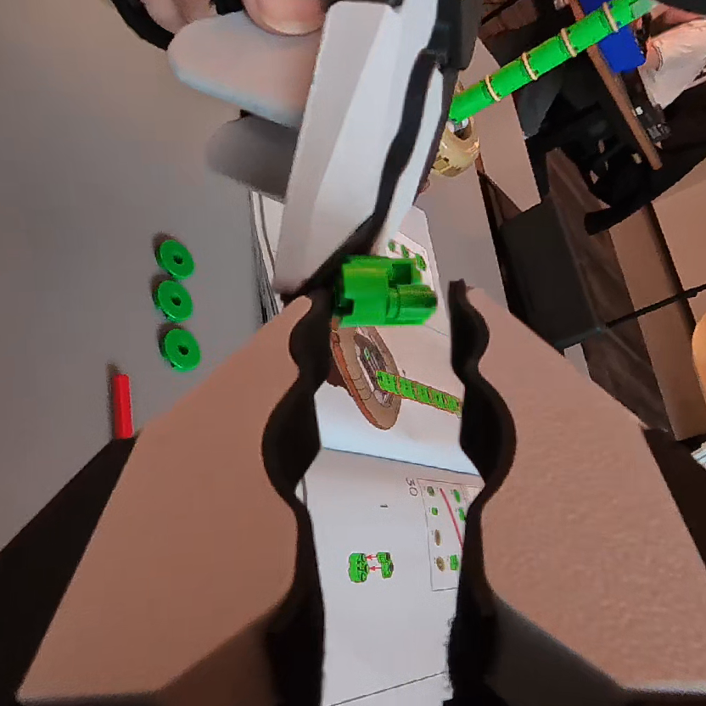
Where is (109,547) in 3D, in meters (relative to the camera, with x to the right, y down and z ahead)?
(-0.027, 0.022, 0.080)

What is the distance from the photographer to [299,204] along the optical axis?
0.14 metres

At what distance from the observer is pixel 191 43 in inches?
6.62

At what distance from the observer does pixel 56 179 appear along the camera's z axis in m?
0.24

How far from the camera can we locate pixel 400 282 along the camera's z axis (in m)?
0.15

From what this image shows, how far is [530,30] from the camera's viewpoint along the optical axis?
285.2 cm

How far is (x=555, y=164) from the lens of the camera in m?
4.52

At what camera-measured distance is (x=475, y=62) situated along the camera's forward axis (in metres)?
0.77

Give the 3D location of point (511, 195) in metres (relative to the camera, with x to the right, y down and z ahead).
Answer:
(0.167, -0.163, 0.698)

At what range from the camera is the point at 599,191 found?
10.202 ft

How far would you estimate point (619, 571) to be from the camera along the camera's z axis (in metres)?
0.07
